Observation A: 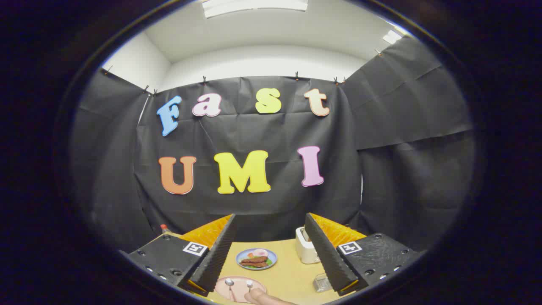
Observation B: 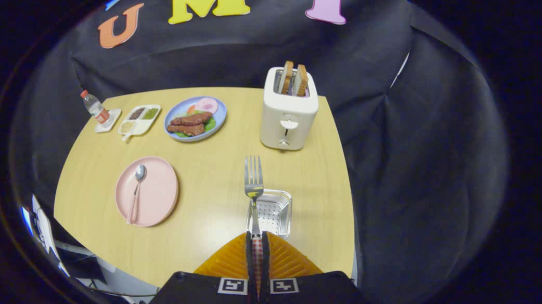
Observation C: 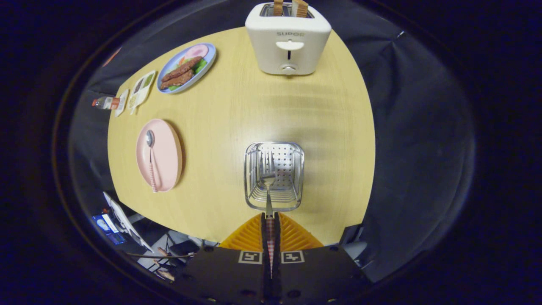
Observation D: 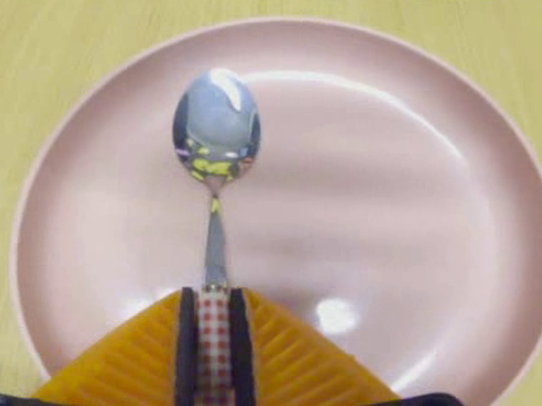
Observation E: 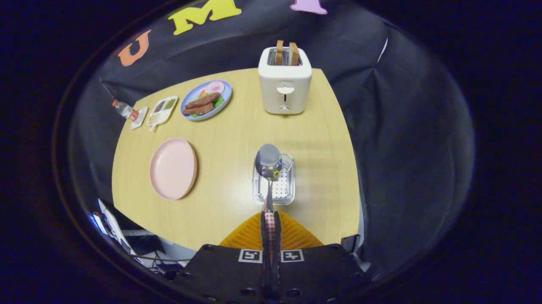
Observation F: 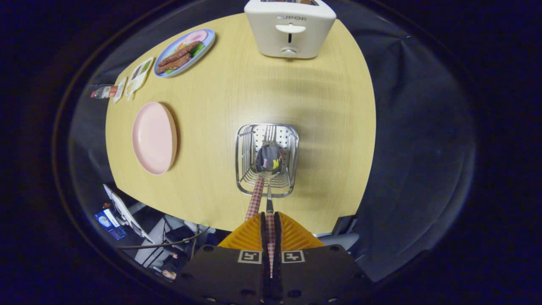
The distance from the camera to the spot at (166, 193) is 0.308 m.
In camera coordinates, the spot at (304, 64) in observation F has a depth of 0.218 m.
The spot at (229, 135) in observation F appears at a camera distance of 0.267 m.
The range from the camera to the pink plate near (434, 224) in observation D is 0.171 m.
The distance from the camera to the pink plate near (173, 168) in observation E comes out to 0.335 m.
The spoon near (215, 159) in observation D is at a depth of 0.168 m.
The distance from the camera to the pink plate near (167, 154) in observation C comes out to 0.273 m.
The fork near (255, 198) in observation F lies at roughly 0.154 m from the camera.
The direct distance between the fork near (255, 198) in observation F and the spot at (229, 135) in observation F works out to 0.171 m.
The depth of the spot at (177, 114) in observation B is 0.498 m.
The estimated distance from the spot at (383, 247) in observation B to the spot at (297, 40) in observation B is 1.175 m.
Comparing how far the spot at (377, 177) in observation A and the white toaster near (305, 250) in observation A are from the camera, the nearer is the white toaster near (305, 250) in observation A.
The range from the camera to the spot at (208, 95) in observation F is 0.245 m.
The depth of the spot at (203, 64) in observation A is 0.986 m.
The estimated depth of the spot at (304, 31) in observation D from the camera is 0.180 m.
